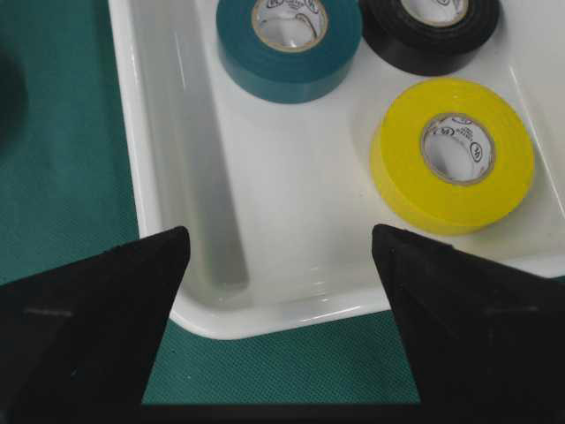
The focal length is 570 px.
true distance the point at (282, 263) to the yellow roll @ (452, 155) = 10.1 centimeters
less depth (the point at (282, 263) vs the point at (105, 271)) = the point at (105, 271)
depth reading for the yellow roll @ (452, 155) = 28.3 centimeters
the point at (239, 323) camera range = 20.9 centimeters
